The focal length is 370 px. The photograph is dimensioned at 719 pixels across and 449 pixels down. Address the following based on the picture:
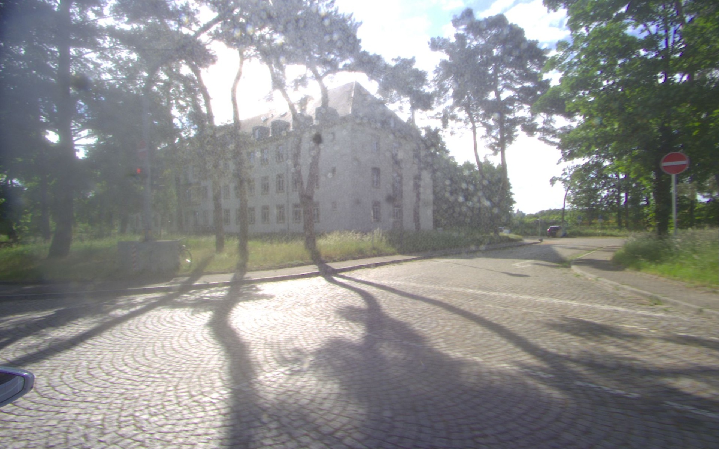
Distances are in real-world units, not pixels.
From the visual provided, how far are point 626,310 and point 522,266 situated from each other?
7623mm

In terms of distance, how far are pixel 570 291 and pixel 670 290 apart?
212 cm

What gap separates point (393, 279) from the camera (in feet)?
36.3

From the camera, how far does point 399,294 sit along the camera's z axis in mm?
8277

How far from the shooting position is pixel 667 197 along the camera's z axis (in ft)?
47.1

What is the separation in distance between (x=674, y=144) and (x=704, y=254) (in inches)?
284

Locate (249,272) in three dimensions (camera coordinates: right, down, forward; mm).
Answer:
(-3720, 1335, 12396)

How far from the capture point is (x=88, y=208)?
52717 millimetres

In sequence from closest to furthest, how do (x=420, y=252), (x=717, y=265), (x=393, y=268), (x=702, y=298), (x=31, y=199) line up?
(x=702, y=298), (x=717, y=265), (x=393, y=268), (x=420, y=252), (x=31, y=199)

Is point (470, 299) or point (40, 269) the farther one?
point (40, 269)

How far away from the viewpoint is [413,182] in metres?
45.8

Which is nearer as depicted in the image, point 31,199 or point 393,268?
point 393,268

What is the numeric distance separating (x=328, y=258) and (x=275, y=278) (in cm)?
445

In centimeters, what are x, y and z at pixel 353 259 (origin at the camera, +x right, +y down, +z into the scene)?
(-30, 122, 1647)

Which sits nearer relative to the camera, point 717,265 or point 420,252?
point 717,265

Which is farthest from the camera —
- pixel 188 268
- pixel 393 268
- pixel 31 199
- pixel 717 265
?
pixel 31 199

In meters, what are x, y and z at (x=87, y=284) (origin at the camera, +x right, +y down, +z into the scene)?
(-7.60, 1.41, 10.23)

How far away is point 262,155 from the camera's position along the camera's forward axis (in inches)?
1817

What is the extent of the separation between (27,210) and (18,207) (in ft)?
20.8

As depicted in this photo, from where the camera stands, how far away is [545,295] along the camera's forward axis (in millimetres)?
8252

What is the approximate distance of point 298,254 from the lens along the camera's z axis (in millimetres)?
15311

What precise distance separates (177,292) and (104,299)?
1.56 metres

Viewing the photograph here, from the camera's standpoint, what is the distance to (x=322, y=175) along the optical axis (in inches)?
1549
